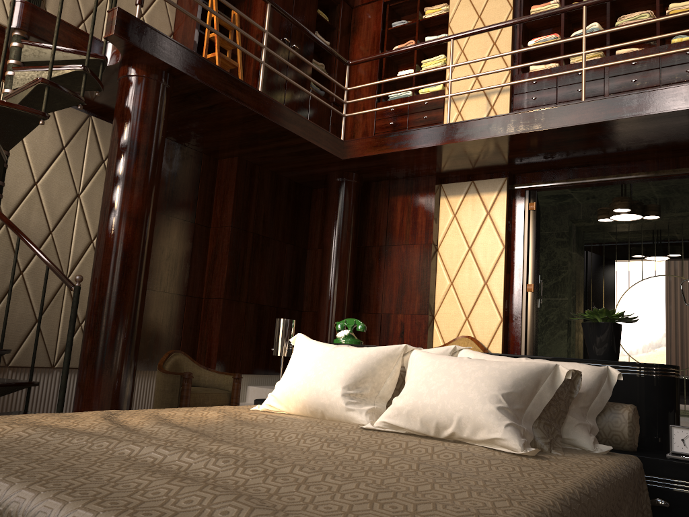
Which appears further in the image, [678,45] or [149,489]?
[678,45]

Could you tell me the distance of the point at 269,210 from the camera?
212 inches

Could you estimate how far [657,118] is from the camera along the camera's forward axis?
373cm

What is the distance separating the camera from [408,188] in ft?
17.5

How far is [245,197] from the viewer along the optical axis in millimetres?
5154

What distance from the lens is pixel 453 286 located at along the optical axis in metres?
5.03

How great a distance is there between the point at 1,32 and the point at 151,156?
4.59 feet

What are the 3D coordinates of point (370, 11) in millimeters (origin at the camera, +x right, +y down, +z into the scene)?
(265, -2524, 6107)

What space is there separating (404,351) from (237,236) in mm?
3218

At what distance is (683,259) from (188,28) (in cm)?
501

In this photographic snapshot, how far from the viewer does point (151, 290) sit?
4618 mm

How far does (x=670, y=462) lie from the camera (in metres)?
1.84

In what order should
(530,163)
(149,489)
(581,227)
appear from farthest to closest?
(581,227) > (530,163) > (149,489)

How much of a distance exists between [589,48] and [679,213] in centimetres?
180

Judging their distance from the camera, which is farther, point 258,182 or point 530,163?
point 258,182

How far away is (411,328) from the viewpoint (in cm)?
507

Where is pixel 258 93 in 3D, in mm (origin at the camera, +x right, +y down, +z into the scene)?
(-595, -1145, 4135)

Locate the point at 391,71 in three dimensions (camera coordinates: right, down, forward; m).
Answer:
(0.48, -1.91, 6.08)

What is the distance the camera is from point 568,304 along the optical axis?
19.8 feet

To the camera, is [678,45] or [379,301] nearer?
[678,45]

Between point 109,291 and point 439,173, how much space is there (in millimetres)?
2952

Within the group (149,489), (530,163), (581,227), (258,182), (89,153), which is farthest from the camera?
(581,227)

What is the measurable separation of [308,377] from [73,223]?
2756 mm
